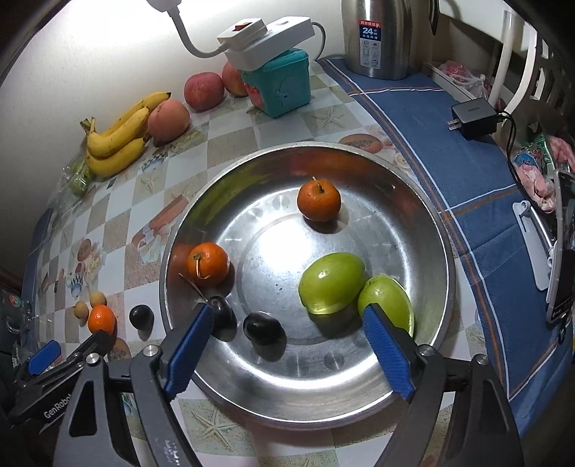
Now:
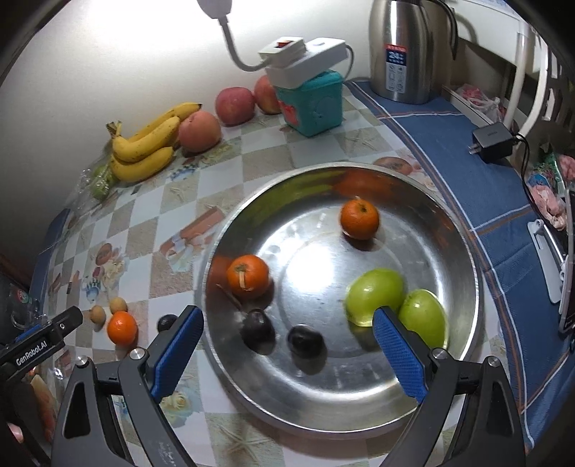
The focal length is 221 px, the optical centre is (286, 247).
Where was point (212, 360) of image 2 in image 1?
hidden
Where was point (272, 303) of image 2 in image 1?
[232, 289]
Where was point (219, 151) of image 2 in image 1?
[187, 138]
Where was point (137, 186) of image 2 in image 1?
[112, 179]
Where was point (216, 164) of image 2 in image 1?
[183, 152]
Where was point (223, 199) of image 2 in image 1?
[188, 187]
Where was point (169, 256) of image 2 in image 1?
[140, 247]
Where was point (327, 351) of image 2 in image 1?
[287, 338]
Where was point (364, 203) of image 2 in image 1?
[322, 184]
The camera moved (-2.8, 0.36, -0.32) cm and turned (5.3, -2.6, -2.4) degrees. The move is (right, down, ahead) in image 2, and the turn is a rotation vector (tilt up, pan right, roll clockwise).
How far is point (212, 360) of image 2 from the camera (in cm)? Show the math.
Same point in image 1: hidden, so can't triangulate
Depth by eye ≈ 14.2 cm
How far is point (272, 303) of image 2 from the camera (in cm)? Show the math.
Same point in image 1: (232, 289)
Lens distortion: small
With the camera's turn undone = (232, 289) rotated by (-5.3, 2.6, 2.4) degrees = (239, 308)
Parallax in x = 239 − 272 = -33 px
Pixels from centre = 239 − 286 = -47 px
Depth = (focal length × move right − pixels from centre × move ahead) ÷ parallax = (221 × (-2.8) − (-47) × (-0.32)) ÷ (-33) = (-618.8 − 15.04) ÷ (-33) = -633.84 ÷ (-33) = 19.2 cm
